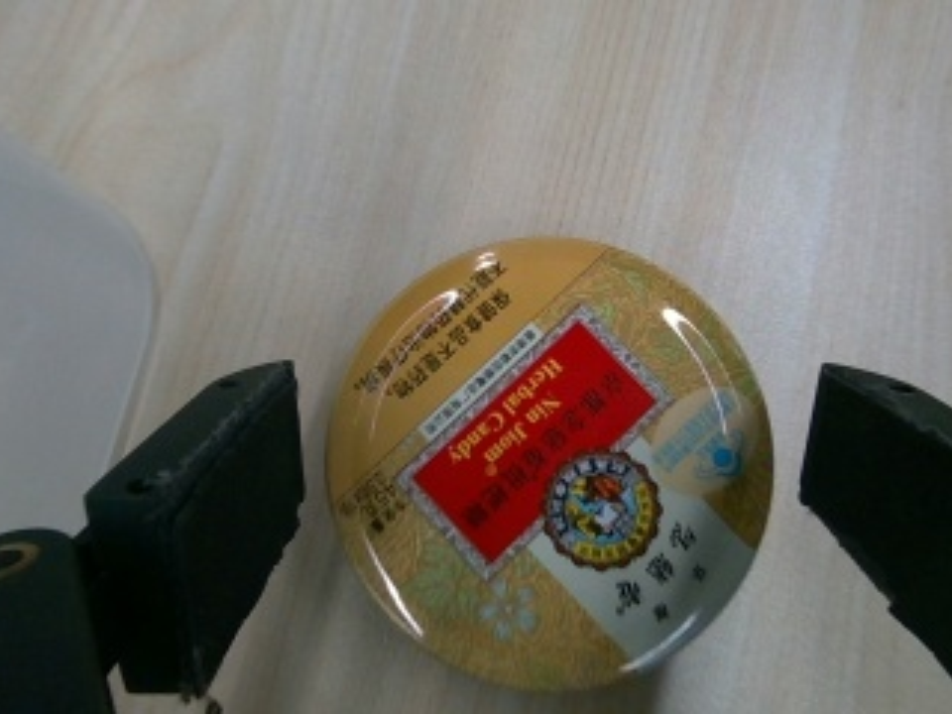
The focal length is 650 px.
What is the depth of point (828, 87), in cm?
13.7
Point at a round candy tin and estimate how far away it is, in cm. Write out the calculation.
Location: (551, 444)
Edge pixels: (391, 304), (706, 620)
Span in pixels = sqrt((706 - 391)^2 + (620 - 304)^2) = 446 px
True span ≈ 6.9 cm
Distance = focal length * true span / span in pixels = 650 * 6.9 / 446 = 10.1 cm
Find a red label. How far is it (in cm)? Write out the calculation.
Location: (569, 409)
Edge pixels: (452, 522), (614, 360)
Span in pixels = sqrt((614 - 452)^2 + (522 - 360)^2) = 229 px
True span ≈ 3.6 cm
Distance = focal length * true span / span in pixels = 650 * 3.6 / 229 = 10.2 cm
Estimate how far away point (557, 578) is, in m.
0.099
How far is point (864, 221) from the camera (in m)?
0.132
